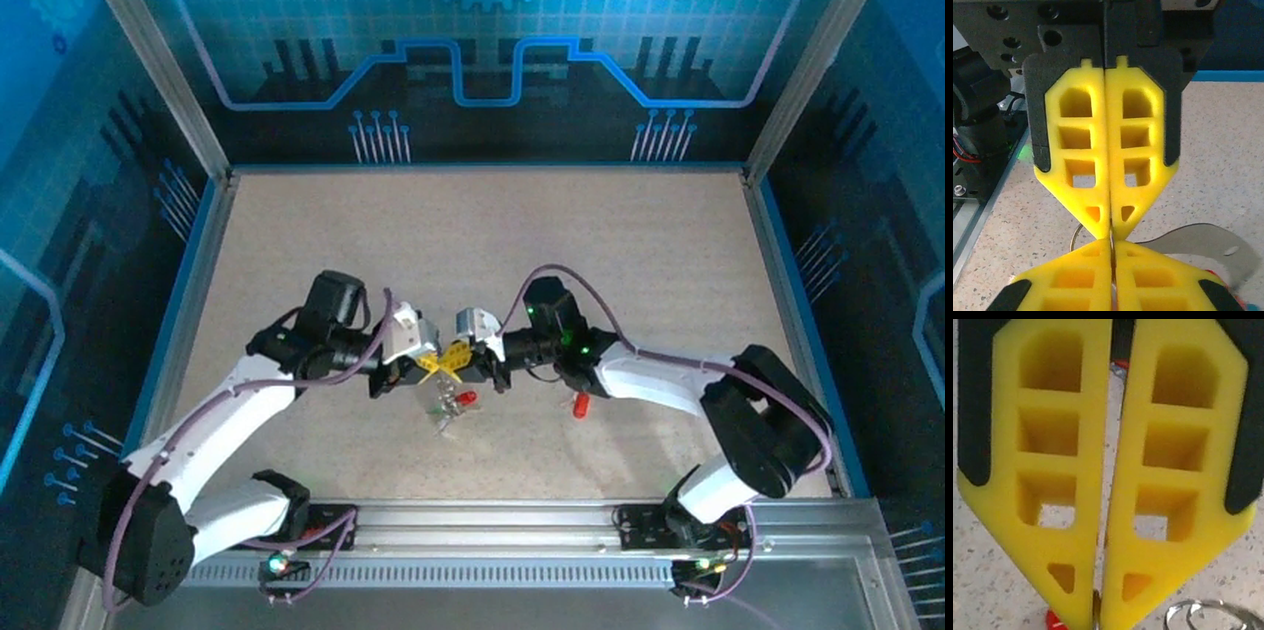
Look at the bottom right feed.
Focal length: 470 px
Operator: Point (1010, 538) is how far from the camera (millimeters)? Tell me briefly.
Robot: Point (1010, 538) appears at a camera distance of 84 mm.
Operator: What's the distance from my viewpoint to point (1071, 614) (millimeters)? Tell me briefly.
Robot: The camera is separated from point (1071, 614) by 86 mm.
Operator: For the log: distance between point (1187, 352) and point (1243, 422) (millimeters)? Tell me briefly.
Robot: Going straight from point (1187, 352) to point (1243, 422) covers 15 mm.
